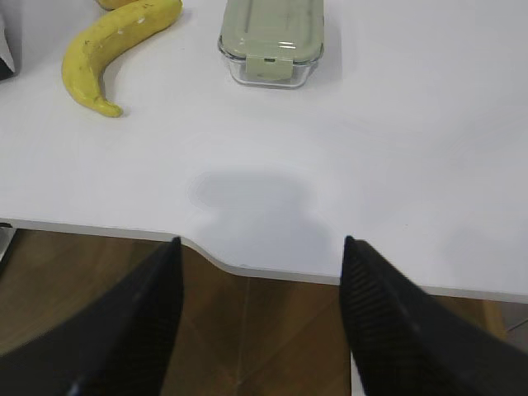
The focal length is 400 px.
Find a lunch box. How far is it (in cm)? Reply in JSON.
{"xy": [272, 37], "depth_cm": 39.9}
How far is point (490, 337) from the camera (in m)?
0.072
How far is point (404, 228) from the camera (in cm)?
34.6
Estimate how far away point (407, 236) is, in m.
0.341
